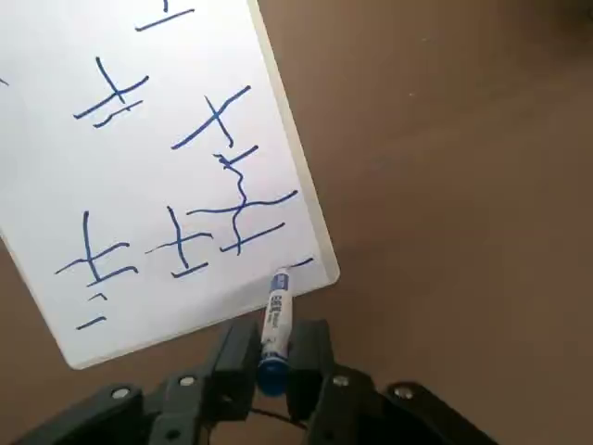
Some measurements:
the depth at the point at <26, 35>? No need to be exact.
Approx. 23cm.

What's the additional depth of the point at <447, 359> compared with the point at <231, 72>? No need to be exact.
Approx. 7cm.

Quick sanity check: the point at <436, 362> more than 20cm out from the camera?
Yes.

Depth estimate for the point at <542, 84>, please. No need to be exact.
Approx. 28cm.

